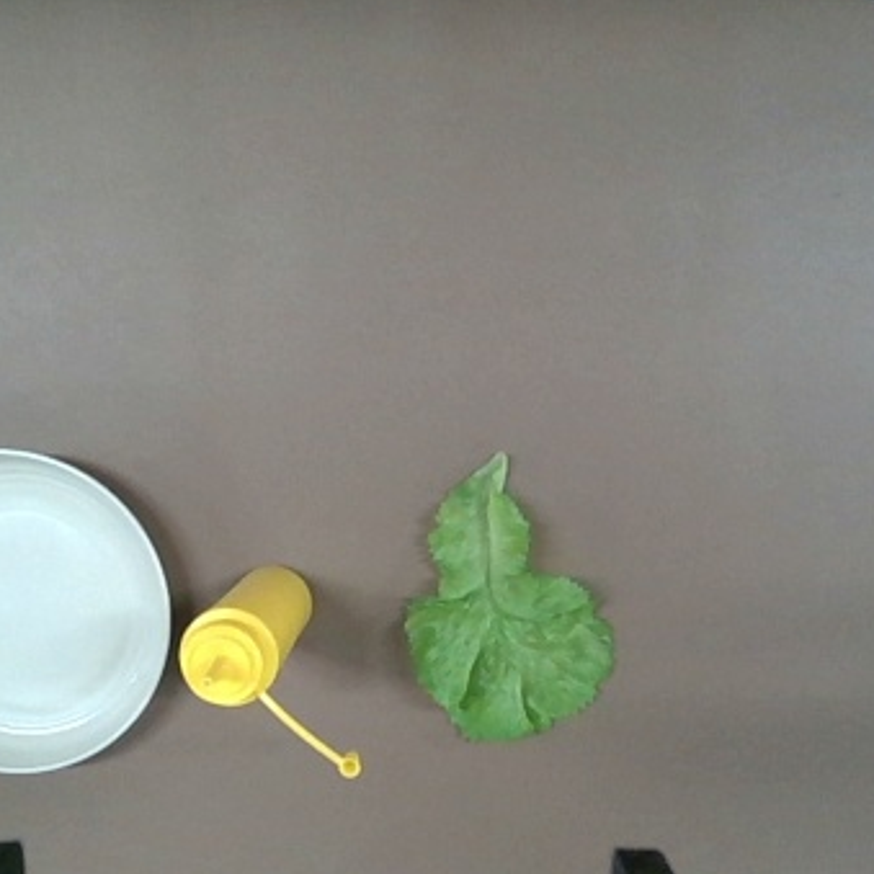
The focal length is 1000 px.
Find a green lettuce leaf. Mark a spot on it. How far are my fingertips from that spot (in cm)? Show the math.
Where the fingertips would meet: at (327, 872), depth ≈ 16.4 cm
Green lettuce leaf: at (509, 645), depth ≈ 59.0 cm
Forward = object depth - fingertip depth = 59.0 - 16.4 = 42.6 cm
Right of the fingertips ≈ 7.9 cm
Down from the fingertips ≈ 2.1 cm
Distance = sqrt(forward^2 + right^2 + down^2) = sqrt(42.6^2 + 7.9^2 + 2.1^2) = 43.4 cm
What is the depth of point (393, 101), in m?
0.576
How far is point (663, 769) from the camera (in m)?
0.614
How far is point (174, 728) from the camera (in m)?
0.627
